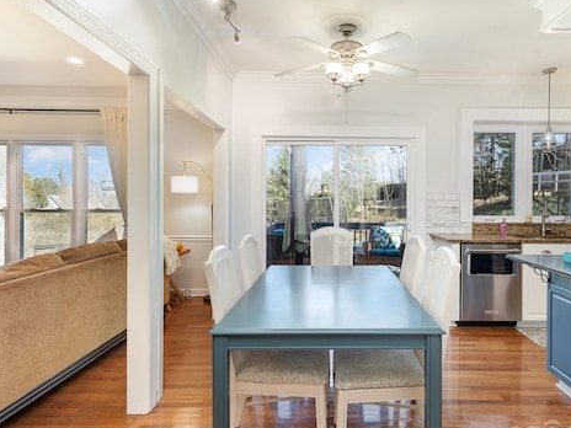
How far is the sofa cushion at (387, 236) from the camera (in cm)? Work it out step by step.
Endpoints: (371, 236), (403, 236)
Physical span ≈ 36.6 cm
Span in pixels = 403 - 371 = 32 px
Focal length ≈ 350 px
Depth = focal length × physical span / span in pixels = 350 × 36.6 / 32 = 400.3 cm
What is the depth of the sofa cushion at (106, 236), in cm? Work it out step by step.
Endpoints: (93, 242), (118, 237)
Physical span ≈ 28.5 cm
Span in pixels = √((118 - 93)² + (242 - 237)²) = 25 px
Depth = focal length × physical span / span in pixels = 350 × 28.5 / 25 = 399.0 cm
